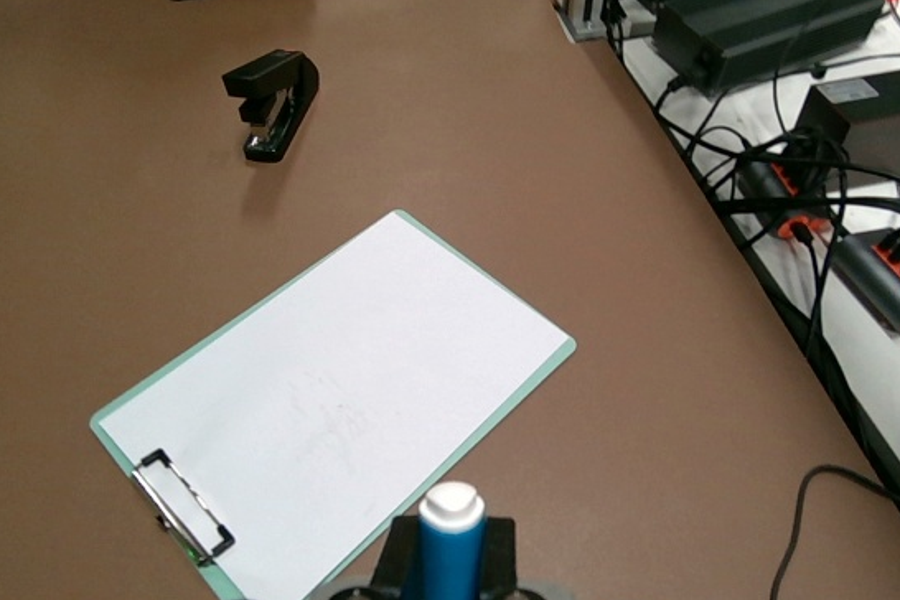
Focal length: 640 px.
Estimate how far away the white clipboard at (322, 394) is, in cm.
49.0
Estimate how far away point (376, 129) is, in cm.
66.8
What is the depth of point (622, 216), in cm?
60.1
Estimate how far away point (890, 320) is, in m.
0.53
